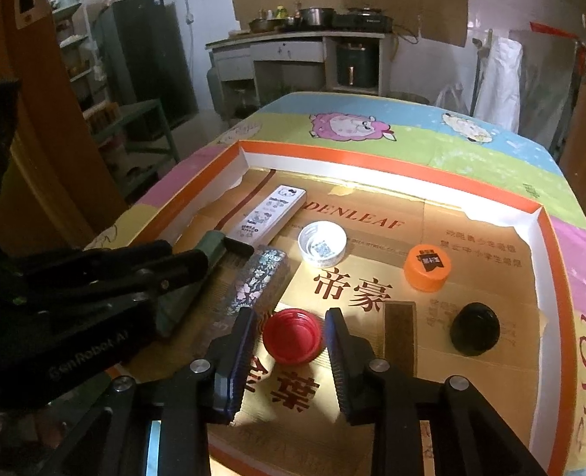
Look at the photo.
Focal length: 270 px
How far away does the red cap @ <293, 337> sit from the point where this was shot? 13.2 cm
Give me the range from the camera to the brown strip @ <401, 339>. 11.3 cm
Tell me how far into the scene the orange cap @ <426, 268> sits, measured from the camera. 14.2 cm
Depth difference? point <69, 205> vs. the white cap @ <323, 246>. 2.6 cm
Could you figure out which of the teal box @ <211, 244> and the black cap @ <476, 328> is farther away? The teal box
which of point <147, 282> and point <424, 302> does the camera see from farther away Point <424, 302>
If you stretched a string from the orange cap @ <426, 268> straight to the black cap @ <476, 328>, how long would it be? 4.7 cm
Please identify which of point <241, 431> and point <458, 69> is nearest the camera. Point <241, 431>
